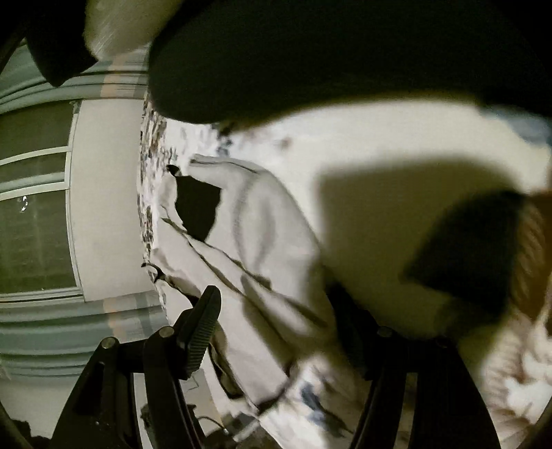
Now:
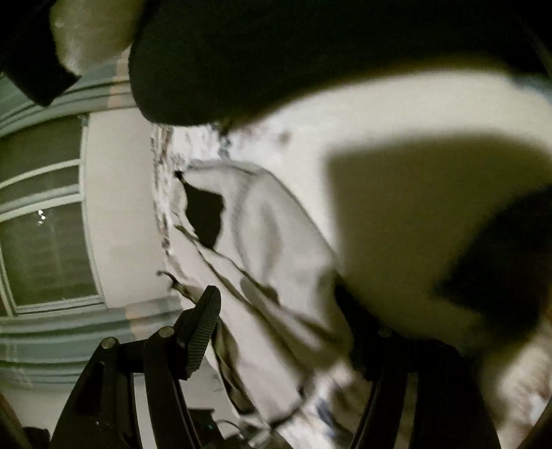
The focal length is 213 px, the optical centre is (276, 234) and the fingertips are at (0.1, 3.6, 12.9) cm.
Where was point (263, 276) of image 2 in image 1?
[257, 265]
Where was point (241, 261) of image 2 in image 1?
[236, 252]
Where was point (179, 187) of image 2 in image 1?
[170, 180]
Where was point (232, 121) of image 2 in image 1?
[233, 123]
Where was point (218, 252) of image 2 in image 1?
[209, 244]
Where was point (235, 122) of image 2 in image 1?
[236, 125]
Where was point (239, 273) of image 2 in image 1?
[231, 263]
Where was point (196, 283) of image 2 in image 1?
[183, 275]
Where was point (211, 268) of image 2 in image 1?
[203, 259]
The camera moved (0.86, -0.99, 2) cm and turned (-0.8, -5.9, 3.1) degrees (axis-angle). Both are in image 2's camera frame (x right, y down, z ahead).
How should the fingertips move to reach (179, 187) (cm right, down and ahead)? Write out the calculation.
Match in image 1: (170, 180)
Lens distortion: too large to triangulate
Estimated depth ≈ 31.1 cm
Right of the camera ≈ -15.7 cm
Down from the camera ≈ -7.7 cm
From the fingertips = (right, down, depth) - fingertips = (-15.7, -7.7, 31.1) - (0.1, 3.6, 12.9) = (-15.8, -11.3, 18.2) cm
Between the fingers? no
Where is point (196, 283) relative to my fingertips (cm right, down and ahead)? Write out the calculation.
Match in image 1: (183, 275)
Lens distortion: too large to triangulate
Estimated depth ≈ 28.4 cm
Right of the camera ≈ -11.5 cm
Down from the camera ≈ 7.0 cm
From the fingertips = (right, down, depth) - fingertips = (-11.5, 7.0, 28.4) - (0.1, 3.6, 12.9) = (-11.6, 3.4, 15.5) cm
Between the fingers? no
